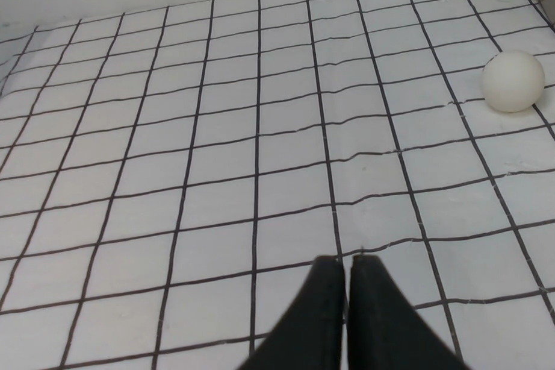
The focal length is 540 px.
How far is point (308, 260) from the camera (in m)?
0.295
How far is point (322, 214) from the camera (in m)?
0.318
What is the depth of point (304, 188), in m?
0.336
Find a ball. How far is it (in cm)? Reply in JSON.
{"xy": [513, 72], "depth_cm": 34.4}
